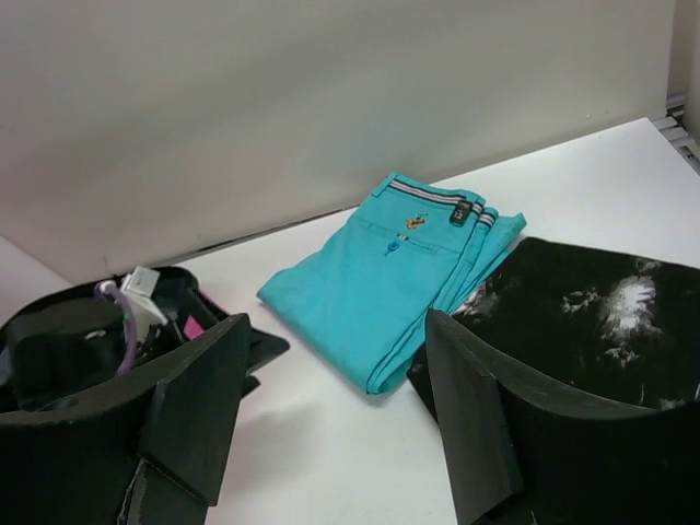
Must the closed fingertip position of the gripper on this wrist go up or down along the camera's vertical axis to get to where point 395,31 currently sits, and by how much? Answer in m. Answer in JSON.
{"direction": "up", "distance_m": 0.323}

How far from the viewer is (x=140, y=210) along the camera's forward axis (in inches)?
30.74

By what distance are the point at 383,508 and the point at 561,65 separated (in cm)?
58.3

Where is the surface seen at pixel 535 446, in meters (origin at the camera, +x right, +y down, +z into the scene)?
(0.026, 0.026, 0.062)

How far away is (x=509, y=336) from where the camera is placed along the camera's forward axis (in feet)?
1.419

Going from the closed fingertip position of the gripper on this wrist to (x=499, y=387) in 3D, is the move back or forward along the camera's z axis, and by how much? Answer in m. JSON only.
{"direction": "back", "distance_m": 0.067}

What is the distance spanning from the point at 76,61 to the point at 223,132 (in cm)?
21.2

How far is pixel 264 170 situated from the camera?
71.0 cm

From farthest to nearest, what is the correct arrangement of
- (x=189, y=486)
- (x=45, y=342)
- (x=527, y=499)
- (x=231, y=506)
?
(x=231, y=506)
(x=45, y=342)
(x=189, y=486)
(x=527, y=499)

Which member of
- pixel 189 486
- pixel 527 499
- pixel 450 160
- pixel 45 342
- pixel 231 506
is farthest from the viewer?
pixel 450 160

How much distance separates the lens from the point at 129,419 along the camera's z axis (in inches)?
2.80

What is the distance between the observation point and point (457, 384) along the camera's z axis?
10.7cm

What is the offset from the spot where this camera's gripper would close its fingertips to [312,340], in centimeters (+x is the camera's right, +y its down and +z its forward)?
(-4.5, 7.7, 40.3)

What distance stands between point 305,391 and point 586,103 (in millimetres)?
552

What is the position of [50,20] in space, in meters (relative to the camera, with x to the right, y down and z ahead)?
(-0.387, -0.316, 0.550)

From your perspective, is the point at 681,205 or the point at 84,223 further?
the point at 84,223

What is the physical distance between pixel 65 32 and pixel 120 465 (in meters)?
0.688

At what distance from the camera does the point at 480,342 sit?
11.3cm

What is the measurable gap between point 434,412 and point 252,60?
504mm

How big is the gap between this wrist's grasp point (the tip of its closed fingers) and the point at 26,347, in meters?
0.243

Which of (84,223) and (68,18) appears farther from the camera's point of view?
(84,223)

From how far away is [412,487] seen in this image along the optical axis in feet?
1.343

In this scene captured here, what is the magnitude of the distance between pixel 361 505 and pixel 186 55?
0.592 meters

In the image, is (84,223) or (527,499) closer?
(527,499)

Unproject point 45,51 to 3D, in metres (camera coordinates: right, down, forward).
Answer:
(-0.415, -0.289, 0.579)

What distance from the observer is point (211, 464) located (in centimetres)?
11.0

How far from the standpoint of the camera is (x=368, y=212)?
0.669 meters
